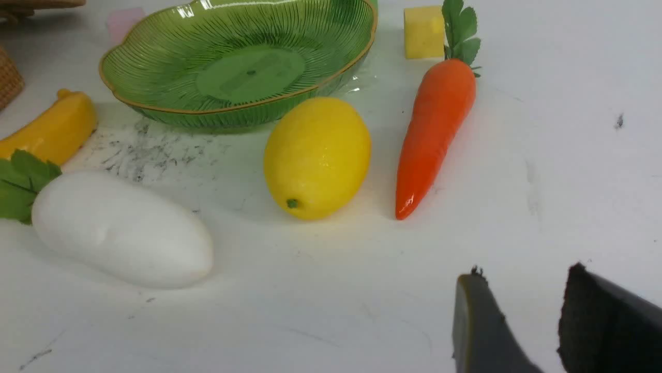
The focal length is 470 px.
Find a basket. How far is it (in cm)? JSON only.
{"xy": [12, 83], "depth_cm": 46.6}
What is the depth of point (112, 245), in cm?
25.1
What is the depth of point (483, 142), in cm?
34.0
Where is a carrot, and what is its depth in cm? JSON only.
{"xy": [445, 100], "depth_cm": 32.5}
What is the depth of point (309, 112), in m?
0.280
